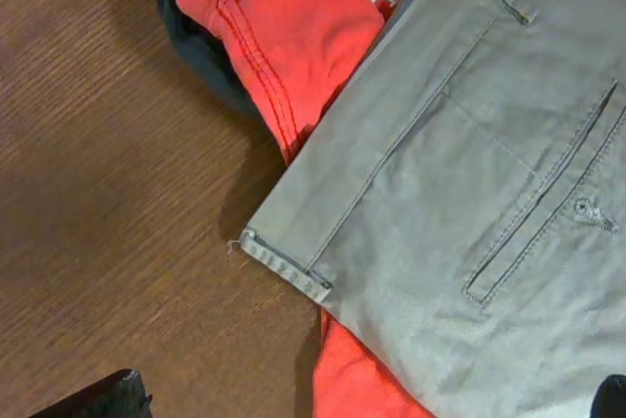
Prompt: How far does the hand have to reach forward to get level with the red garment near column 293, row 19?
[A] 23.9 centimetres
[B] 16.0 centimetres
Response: B

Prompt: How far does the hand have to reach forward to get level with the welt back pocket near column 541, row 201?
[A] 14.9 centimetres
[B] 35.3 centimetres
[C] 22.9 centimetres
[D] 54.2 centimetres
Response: A

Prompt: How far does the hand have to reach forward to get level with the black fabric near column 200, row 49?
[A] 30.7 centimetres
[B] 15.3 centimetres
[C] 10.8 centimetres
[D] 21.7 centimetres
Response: B

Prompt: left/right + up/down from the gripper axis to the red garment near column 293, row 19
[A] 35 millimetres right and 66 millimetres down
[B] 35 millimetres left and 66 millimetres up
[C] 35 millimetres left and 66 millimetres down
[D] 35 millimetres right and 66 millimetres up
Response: B

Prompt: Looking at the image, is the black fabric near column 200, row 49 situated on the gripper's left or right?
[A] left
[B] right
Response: A

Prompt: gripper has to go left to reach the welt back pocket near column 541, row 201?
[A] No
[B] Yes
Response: A

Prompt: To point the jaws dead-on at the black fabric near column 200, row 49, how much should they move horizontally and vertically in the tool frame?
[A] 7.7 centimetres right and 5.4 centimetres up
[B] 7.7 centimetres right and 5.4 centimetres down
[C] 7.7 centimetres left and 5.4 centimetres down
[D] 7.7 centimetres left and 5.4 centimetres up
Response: D

